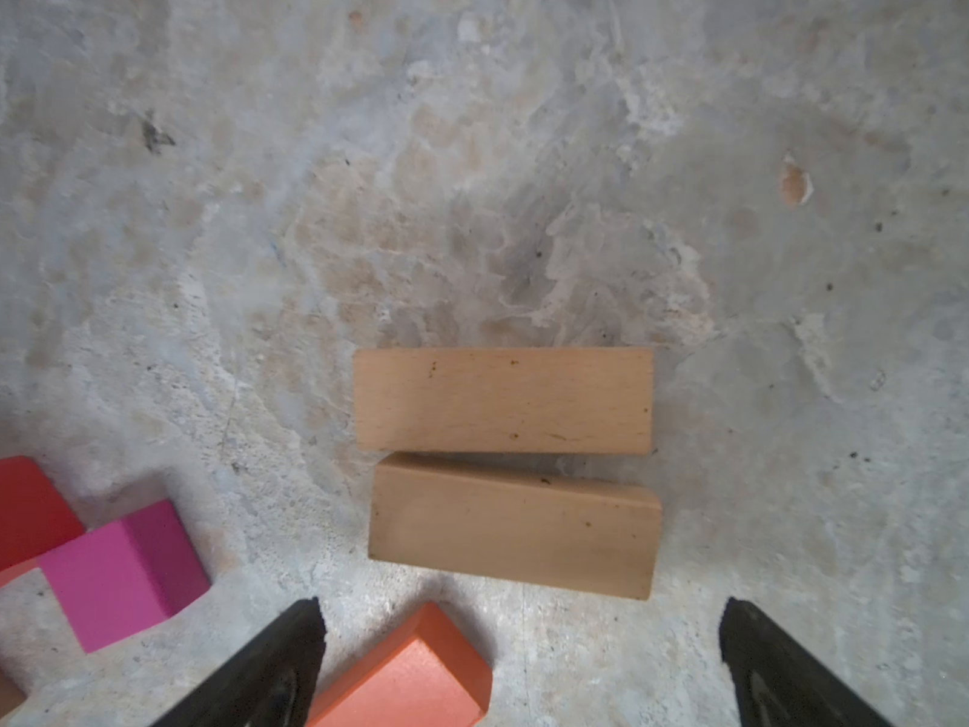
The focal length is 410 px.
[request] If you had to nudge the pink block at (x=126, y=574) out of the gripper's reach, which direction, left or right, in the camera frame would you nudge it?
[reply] left
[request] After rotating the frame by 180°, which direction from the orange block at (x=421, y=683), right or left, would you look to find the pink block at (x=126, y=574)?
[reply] right
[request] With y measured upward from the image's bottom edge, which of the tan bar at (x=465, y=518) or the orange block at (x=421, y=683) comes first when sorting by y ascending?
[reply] the orange block
